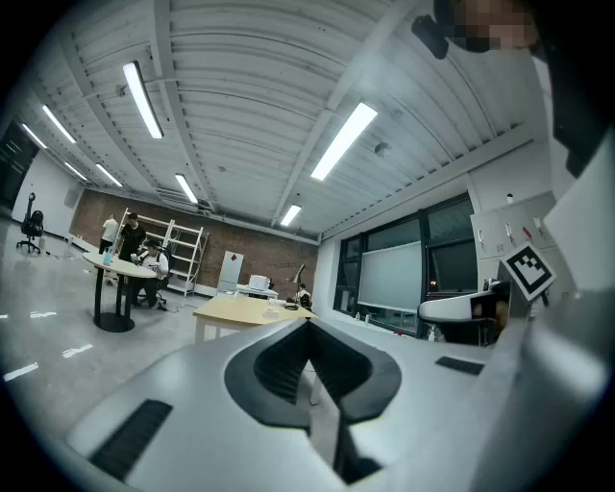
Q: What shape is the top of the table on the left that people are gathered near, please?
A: The tabletop is round.
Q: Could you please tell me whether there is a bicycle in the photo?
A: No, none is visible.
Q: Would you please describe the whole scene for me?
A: This is a wide-angle view of a large indoor workspace with a white ribbed ceiling, bright strip lights and a brick-coloured back wall. Several people are in the background near tables and white shelving, and there are dark-framed windows on the right. A gripper with dark jaws fills the foreground.
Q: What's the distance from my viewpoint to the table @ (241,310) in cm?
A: approximately 106 centimetres
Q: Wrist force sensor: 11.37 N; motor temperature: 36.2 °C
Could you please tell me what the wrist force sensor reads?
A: The wrist force sensor reads 11.37 N.
